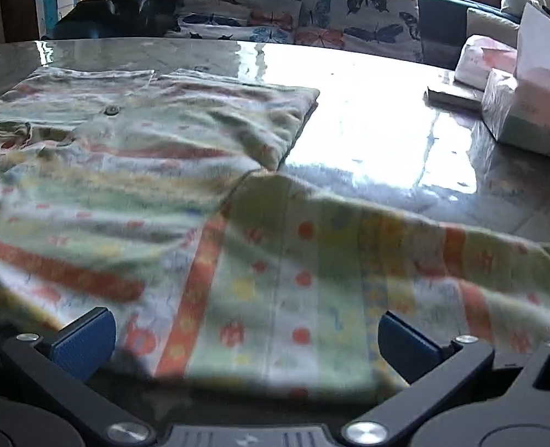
Input: Work out how far the spot at [264, 3] is from the camera's viewpoint. Roughly is fine.
Output: approximately 1678 mm
Input: Say whether the spot at [52, 388] is located less than 30 mm from the camera that shot this. Answer yes or no.
Output: no
Input: what is the distance from camera to the spot at [525, 61] minus the distance to the spot at [299, 192]
Roughly is fine.
Output: approximately 119 mm
